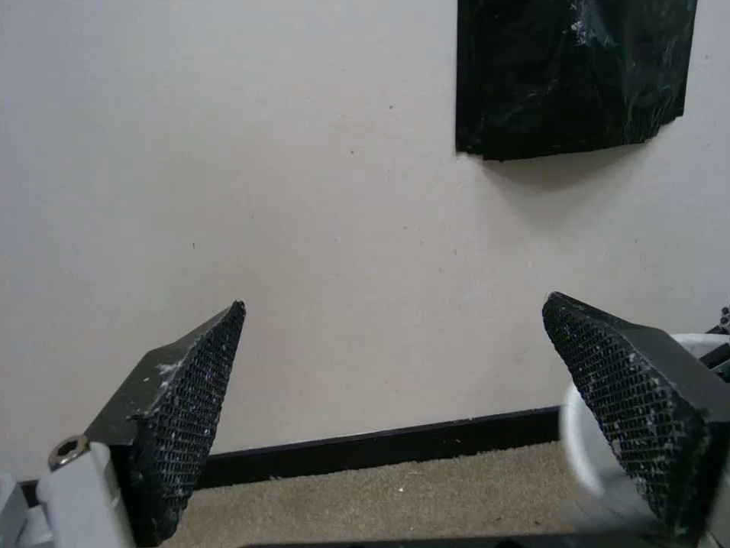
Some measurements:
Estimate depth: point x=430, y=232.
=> 57.9 cm
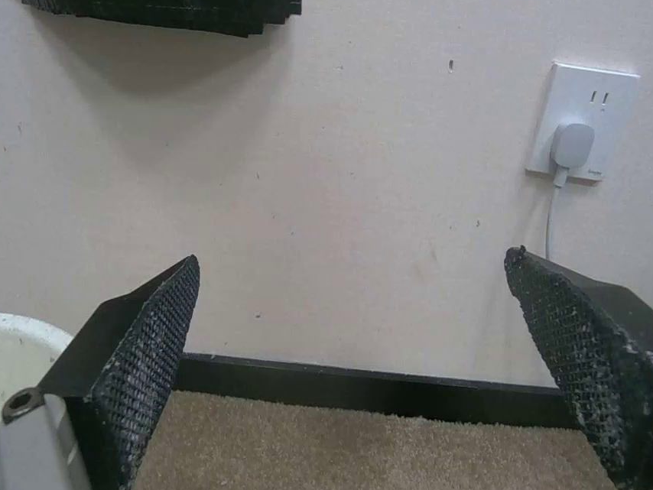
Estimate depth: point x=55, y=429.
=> 6.6 cm
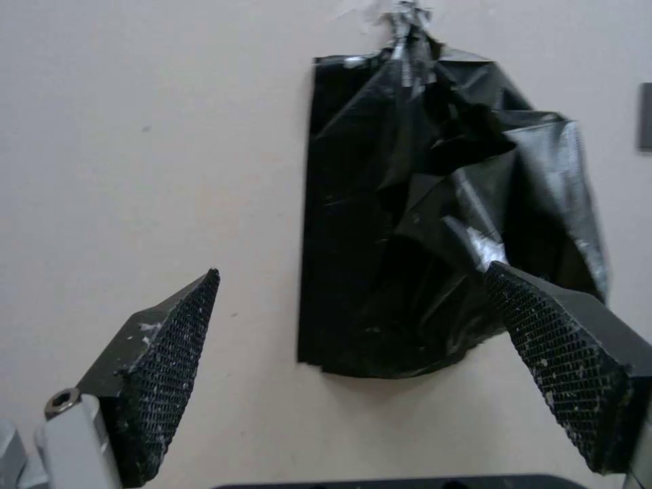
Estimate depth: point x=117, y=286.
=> 43.7 cm
